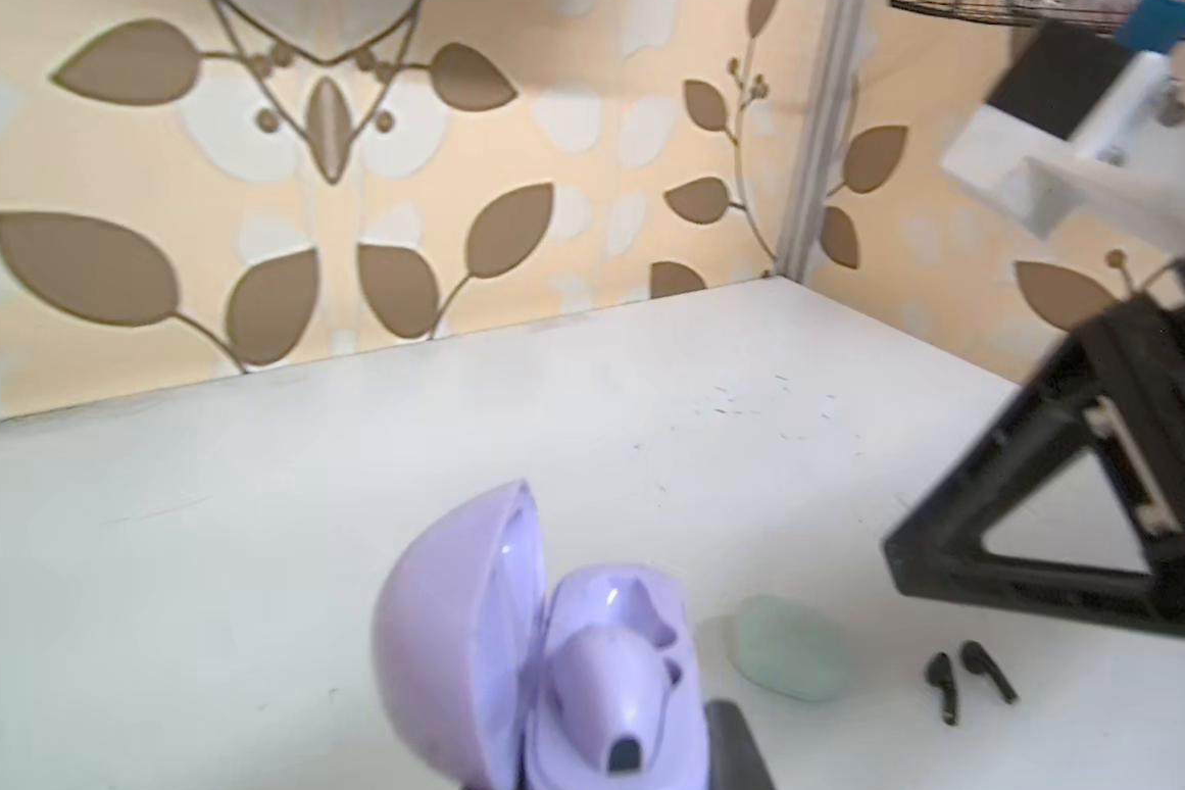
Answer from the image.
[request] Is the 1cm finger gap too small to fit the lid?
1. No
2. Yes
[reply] 2.
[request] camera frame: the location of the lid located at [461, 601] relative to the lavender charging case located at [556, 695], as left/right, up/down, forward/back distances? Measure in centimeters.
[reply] left by 1.1cm; up by 1.0cm; forward by 0.0cm
